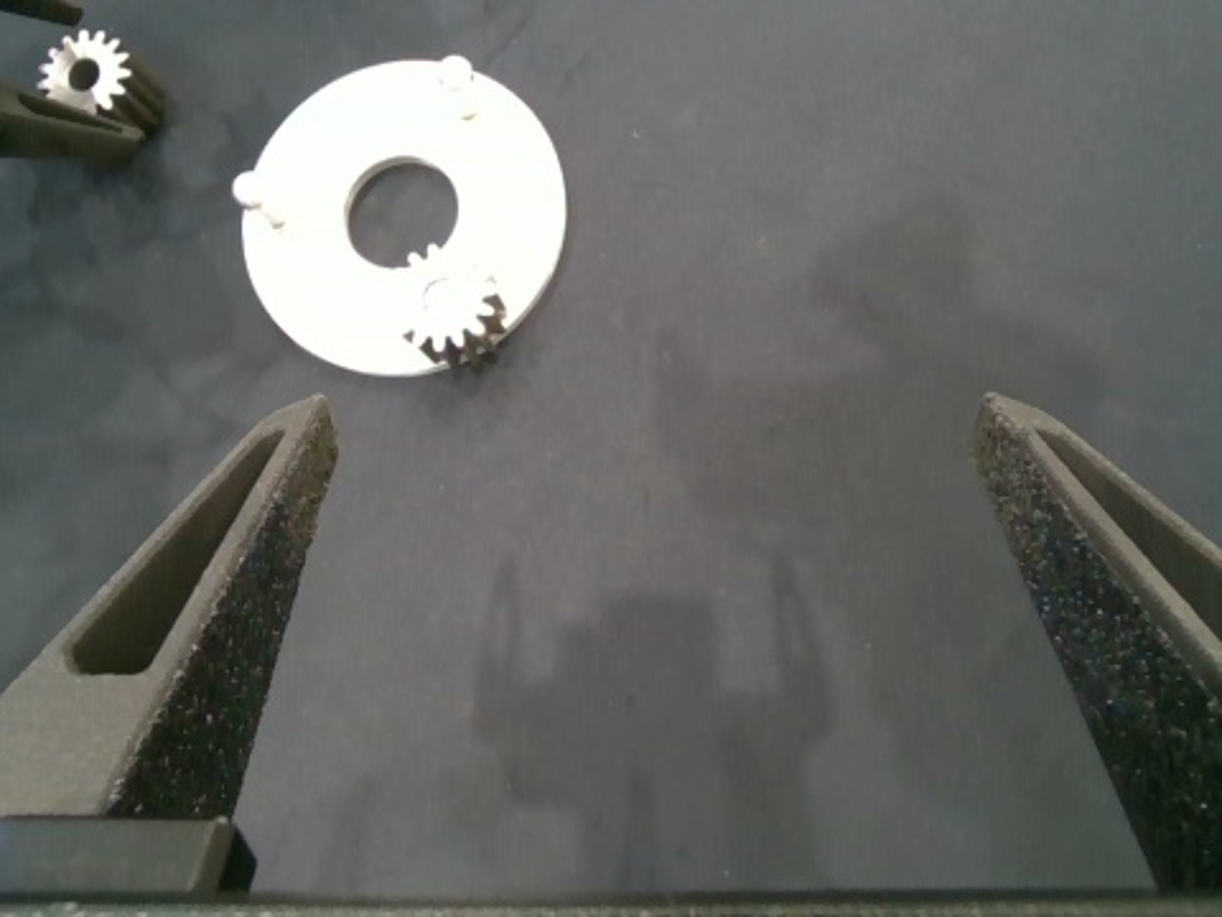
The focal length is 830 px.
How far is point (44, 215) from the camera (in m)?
0.373
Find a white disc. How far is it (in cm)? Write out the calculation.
Position in the image: (421, 113)
Edges: (261, 295), (546, 137)
Size in the image = √((546 − 261)² + (295 − 137)²) = 326 px
True size ≈ 13.6 cm
Distance = focal length × true size ÷ size in the image = 830 × 13.6 ÷ 326 = 34.6 cm
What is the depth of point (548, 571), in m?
0.324
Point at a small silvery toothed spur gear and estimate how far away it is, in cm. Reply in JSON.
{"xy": [92, 80], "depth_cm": 36.5}
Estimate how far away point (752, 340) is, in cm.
32.9
